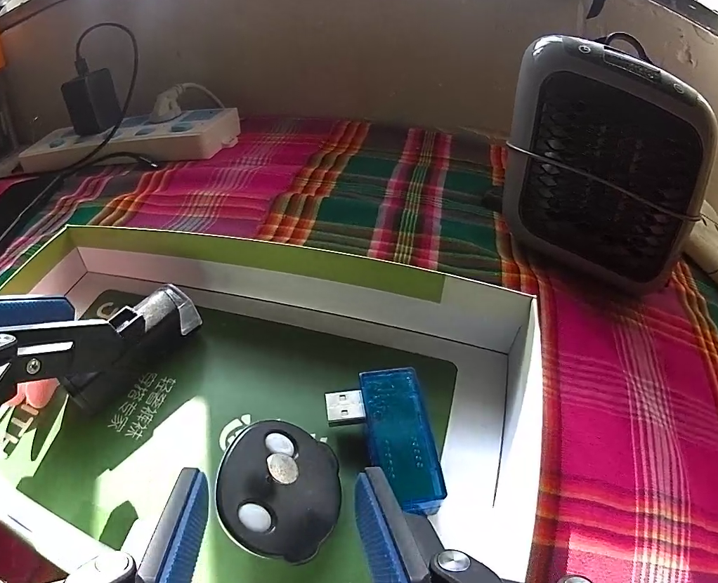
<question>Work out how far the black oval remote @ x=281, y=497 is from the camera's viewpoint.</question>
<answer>11.3cm.</answer>
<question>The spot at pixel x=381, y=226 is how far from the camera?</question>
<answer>25.9cm.</answer>
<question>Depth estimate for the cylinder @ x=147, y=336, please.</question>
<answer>15.9cm.</answer>
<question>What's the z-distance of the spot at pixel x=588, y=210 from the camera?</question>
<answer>21.0cm.</answer>
